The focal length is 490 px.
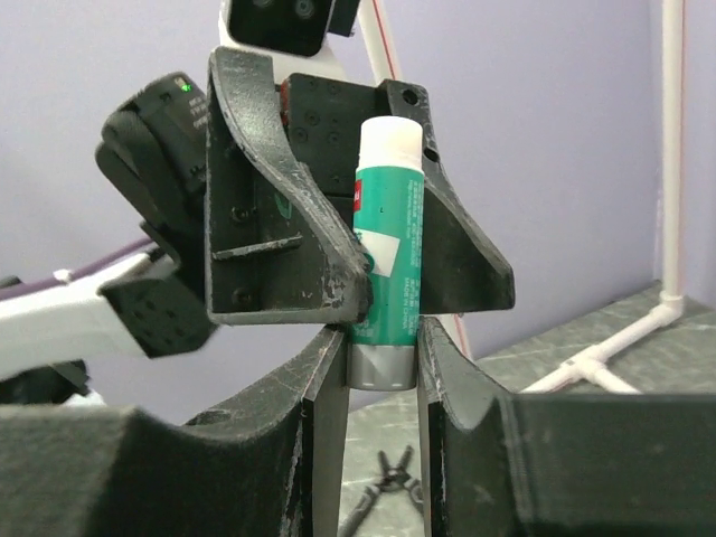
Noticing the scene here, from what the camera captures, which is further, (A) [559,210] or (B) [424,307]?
(A) [559,210]

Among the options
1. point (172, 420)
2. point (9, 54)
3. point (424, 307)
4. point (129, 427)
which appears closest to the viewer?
point (129, 427)

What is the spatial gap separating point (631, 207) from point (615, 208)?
3.4 cm

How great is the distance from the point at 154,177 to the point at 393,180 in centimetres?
17.6

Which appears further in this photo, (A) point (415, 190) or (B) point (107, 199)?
(B) point (107, 199)

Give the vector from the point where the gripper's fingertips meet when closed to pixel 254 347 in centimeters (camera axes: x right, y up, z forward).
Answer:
(-16.5, -10.3, 61.4)

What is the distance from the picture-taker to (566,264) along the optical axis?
2.668ft

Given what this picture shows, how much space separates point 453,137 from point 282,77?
1.696ft

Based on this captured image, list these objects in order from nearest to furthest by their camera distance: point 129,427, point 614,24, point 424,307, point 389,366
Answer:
point 129,427 → point 389,366 → point 424,307 → point 614,24

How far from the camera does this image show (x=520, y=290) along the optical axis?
812mm

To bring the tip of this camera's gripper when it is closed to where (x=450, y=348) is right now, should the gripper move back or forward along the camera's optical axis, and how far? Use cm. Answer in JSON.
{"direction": "back", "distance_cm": 3.9}

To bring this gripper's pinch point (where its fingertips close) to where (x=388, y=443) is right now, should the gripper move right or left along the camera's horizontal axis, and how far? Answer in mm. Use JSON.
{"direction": "right", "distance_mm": 38}

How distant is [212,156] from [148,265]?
0.169 m

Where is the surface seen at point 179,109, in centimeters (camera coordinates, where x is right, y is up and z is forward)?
(-8.9, 8.1, 25.4)

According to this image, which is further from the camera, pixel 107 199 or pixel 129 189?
pixel 107 199

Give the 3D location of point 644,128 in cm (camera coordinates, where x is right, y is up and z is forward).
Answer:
(46.9, 23.0, 74.6)

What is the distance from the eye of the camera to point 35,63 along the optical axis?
609 millimetres

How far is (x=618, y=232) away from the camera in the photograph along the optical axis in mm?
811

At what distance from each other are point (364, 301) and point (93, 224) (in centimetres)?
66.6

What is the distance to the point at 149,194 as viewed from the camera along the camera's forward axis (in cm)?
27.3

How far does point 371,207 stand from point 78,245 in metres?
0.673

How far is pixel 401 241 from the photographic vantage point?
130mm

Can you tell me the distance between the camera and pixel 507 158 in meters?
0.718

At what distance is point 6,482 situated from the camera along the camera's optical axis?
0.033 meters

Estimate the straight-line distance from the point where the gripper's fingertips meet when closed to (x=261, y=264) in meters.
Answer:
0.056

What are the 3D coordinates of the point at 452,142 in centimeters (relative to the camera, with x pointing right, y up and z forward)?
(13.8, 18.2, 69.0)

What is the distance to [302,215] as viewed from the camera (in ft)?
0.472
